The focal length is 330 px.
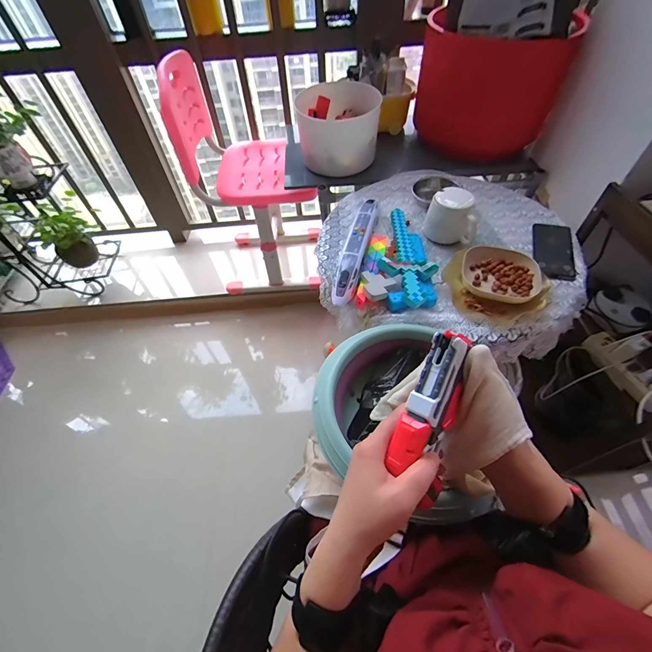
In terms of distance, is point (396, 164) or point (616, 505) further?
point (616, 505)

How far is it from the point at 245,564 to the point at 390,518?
24.8 centimetres

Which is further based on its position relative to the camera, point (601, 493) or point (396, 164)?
point (601, 493)

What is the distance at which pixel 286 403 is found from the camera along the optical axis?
272.1 cm

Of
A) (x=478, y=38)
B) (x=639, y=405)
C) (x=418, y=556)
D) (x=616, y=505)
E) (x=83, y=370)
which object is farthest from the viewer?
(x=83, y=370)

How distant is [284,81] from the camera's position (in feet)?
3.662

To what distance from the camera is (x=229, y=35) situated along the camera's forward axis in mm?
1026

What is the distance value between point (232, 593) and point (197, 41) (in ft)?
4.492

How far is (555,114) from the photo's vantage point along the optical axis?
874mm

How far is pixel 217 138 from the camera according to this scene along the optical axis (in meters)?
1.218

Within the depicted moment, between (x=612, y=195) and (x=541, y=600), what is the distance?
2.289 ft

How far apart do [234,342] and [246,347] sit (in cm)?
11.5

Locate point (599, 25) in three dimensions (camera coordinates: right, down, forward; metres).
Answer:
(0.601, -0.659, 0.731)

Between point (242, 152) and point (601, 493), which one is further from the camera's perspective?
point (601, 493)

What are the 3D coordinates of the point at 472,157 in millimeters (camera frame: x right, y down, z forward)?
(457, -524, 1035)

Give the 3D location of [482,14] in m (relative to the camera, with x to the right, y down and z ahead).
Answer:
(0.357, -0.712, 0.761)

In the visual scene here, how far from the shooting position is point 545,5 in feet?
2.345

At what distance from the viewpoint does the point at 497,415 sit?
0.307 metres

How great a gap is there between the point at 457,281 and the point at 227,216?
1180 mm

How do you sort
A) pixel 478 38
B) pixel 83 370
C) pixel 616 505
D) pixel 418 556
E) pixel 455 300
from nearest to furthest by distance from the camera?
pixel 418 556
pixel 455 300
pixel 478 38
pixel 616 505
pixel 83 370

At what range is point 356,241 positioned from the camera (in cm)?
69.4

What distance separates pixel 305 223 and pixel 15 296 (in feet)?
4.032

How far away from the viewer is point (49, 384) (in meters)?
2.025
